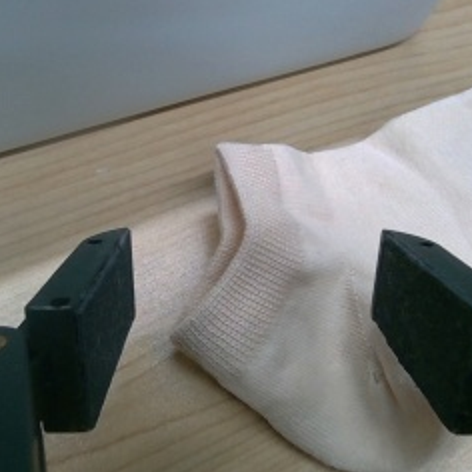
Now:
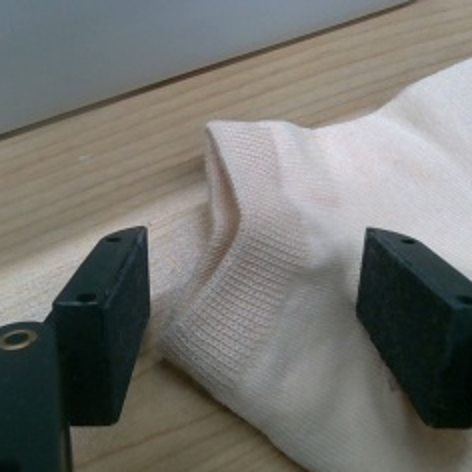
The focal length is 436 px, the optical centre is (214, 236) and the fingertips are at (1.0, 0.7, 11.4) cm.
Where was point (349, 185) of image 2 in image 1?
[340, 202]
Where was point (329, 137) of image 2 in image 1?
[323, 160]
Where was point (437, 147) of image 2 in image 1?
[416, 173]
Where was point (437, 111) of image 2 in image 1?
[416, 142]
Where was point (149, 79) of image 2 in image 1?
[160, 101]
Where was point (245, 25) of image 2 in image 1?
[249, 58]
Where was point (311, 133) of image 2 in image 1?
[307, 156]
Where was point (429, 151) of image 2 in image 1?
[410, 176]
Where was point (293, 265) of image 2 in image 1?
[291, 269]
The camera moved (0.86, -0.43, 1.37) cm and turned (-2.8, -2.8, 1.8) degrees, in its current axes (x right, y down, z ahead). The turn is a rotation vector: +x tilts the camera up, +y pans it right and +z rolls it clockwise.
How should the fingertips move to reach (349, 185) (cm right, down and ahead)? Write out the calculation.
Same point in image 1: (340, 202)
Lens distortion: small
Corrected for the turn = (340, 202) rotated by (2.8, 2.8, -1.8) degrees = (363, 175)
Disparity in x = 363 − 349 = 14 px
Pixels from centre = 363 − 214 = 149 px
Depth = (focal length × move right − pixels from centre × move ahead) ÷ disparity = (436 × 0.86 − 149 × 1.37) ÷ 14 = (374.96 − 204.13) ÷ 14 = 170.83 ÷ 14 = 12.2 cm
Right of the camera = (x − centre x) × depth ÷ focal length = (349 − 214) × 12.2 ÷ 436 = 3.8 cm
Down from the camera = (y − centre y) × depth ÷ focal length = (185 − 236) × 12.2 ÷ 436 = -1.4 cm
From the fingertips = (right, down, depth) − fingertips = (3.8, -1.4, 12.2) − (1.0, 0.7, 11.4) = (2.8, -2.1, 0.8) cm
Is that point where the fingertips would close? no
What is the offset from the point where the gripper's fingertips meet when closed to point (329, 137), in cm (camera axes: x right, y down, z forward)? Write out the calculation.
Same point in image 1: (323, 160)
Lens distortion: small
Corrected for the turn = (323, 160) rotated by (2.8, 2.8, -1.8) degrees = (344, 133)
Disparity in x = 344 − 329 = 15 px
Pixels from centre = 344 − 214 = 130 px
Depth = (focal length × move right − pixels from centre × move ahead) ÷ disparity = (436 × 0.86 − 130 × 1.37) ÷ 15 = (374.96 − 178.1) ÷ 15 = 196.86 ÷ 15 = 13.1 cm
Right of the camera = (x − centre x) × depth ÷ focal length = (329 − 214) × 13.1 ÷ 436 = 3.5 cm
Down from the camera = (y − centre y) × depth ÷ focal length = (137 − 236) × 13.1 ÷ 436 = -3.0 cm
From the fingertips = (right, down, depth) − fingertips = (3.5, -3.0, 13.1) − (1.0, 0.7, 11.4) = (2.5, -3.7, 1.7) cm
Is that point where the fingertips would close? no
